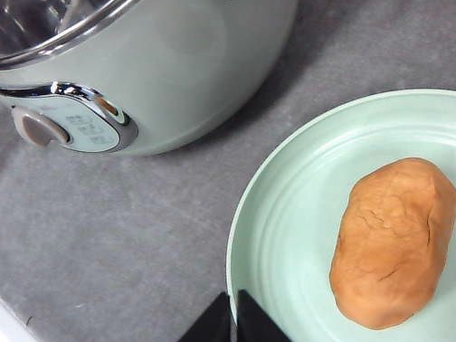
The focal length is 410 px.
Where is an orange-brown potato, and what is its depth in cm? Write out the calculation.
Pixel: (388, 262)
Opposite edges: (373, 328), (412, 158)
Span in the image = √((412 − 373)² + (328 − 158)²) = 174 px
Actual span ≈ 8.8 cm
Depth = focal length × actual span ÷ span in the image = 410 × 8.8 ÷ 174 = 20.7 cm
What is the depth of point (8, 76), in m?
0.24
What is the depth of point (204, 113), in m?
0.28
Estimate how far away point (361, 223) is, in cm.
20.3
